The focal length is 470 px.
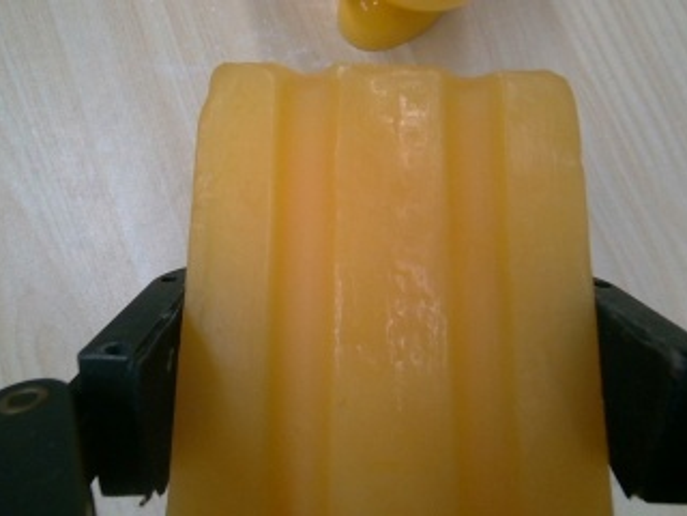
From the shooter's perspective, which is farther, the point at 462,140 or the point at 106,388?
the point at 462,140

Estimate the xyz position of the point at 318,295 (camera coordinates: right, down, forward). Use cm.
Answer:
(-0.4, 0.6, 7.7)

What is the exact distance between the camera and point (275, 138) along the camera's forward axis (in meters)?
0.081

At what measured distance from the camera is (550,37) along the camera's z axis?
0.607ft

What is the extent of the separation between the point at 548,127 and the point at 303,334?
57 millimetres

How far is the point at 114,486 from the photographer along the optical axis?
6.8 cm

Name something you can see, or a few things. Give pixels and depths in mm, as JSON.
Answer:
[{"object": "block", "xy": [389, 312], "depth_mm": 76}]

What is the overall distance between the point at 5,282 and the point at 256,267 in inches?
5.15

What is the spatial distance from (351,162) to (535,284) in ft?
0.122

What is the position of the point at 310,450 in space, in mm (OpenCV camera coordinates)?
(-5, 30, 73)

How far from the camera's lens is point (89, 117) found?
0.170 m

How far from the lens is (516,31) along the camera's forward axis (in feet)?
0.605

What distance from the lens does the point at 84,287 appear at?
0.159 metres

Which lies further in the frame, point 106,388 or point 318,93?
point 318,93

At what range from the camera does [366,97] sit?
83 millimetres

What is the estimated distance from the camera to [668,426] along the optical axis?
0.066m

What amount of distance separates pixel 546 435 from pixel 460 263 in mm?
30
